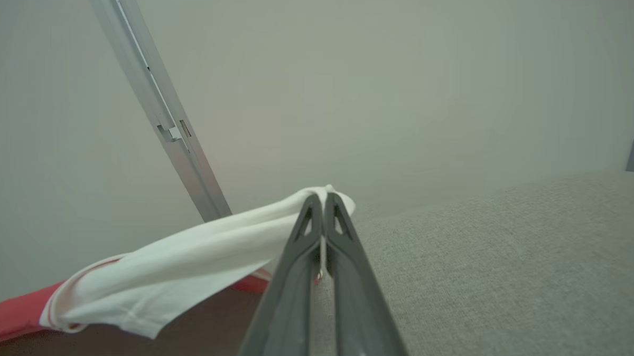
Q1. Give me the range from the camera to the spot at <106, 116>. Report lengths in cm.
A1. 50.1 cm

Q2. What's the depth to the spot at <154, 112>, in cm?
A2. 50.1 cm

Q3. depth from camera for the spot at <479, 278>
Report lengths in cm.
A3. 19.1 cm

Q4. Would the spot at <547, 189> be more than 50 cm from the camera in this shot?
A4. no

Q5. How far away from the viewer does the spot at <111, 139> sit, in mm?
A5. 522 mm

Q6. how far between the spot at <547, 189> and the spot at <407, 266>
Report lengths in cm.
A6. 19.1 cm

